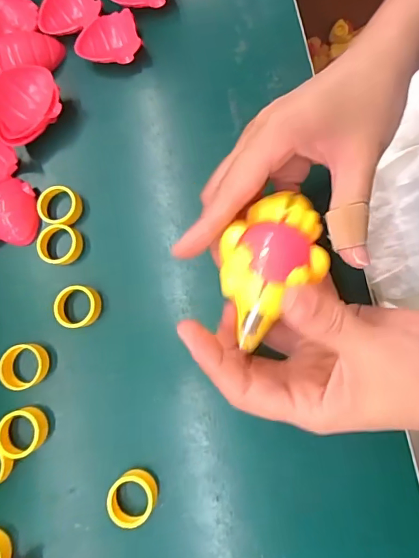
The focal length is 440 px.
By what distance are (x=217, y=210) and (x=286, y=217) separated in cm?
3.4

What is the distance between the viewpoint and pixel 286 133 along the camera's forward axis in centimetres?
19.5

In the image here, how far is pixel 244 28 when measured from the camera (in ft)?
0.938

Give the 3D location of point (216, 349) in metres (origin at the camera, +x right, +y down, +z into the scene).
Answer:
(0.005, 0.030, 0.213)

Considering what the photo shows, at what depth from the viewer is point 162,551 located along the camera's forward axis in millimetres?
283

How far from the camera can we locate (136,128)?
29.9cm

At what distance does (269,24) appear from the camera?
0.928ft

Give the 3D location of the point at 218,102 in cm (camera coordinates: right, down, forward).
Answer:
(0.7, -12.3, 28.8)

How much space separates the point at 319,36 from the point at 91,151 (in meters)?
0.869

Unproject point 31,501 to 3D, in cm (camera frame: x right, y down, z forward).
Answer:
(-10.0, 12.4, 29.9)

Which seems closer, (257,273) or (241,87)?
(257,273)

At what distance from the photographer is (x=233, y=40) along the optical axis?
0.943 ft

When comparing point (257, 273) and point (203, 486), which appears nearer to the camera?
point (257, 273)

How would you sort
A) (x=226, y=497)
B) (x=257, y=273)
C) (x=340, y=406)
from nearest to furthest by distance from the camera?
(x=257, y=273)
(x=340, y=406)
(x=226, y=497)

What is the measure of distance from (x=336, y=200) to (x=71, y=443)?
0.214m

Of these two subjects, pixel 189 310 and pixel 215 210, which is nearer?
pixel 215 210

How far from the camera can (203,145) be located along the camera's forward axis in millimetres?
290

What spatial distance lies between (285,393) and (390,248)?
0.198 m

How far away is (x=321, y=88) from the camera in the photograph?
7.75 inches

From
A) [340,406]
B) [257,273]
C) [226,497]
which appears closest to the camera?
[257,273]

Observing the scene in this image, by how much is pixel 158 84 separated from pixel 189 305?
15.3 centimetres

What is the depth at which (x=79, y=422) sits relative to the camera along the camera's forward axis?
0.979 ft

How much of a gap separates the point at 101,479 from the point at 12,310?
11.6 centimetres
